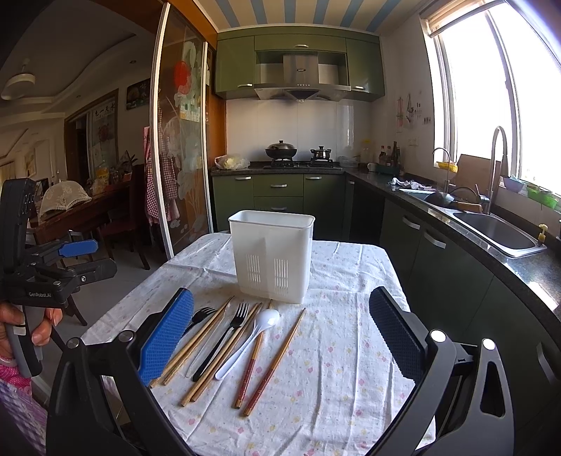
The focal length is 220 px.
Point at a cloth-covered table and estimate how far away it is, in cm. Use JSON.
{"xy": [351, 351], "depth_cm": 27.8}
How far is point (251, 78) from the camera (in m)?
1.741
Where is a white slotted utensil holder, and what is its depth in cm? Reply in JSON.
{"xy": [272, 254], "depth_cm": 36.4}
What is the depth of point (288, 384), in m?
0.234
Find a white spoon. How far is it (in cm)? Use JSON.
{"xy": [256, 333], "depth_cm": 31.6}
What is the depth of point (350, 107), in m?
2.122
